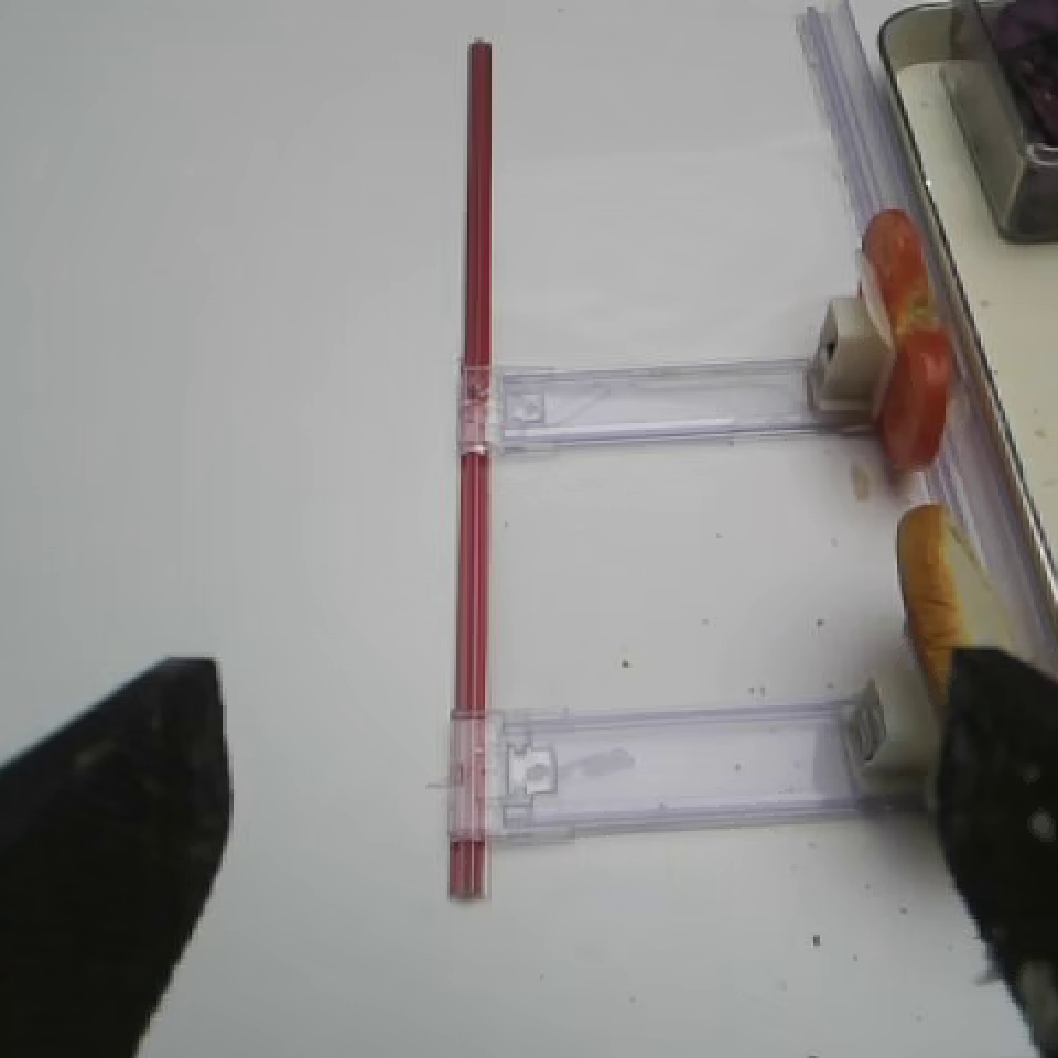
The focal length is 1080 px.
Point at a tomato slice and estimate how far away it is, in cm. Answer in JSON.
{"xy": [920, 380], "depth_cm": 34.1}
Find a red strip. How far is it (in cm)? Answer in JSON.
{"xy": [474, 508], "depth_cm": 38.6}
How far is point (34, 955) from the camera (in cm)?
8.1
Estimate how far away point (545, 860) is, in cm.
32.0
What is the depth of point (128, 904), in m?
0.10
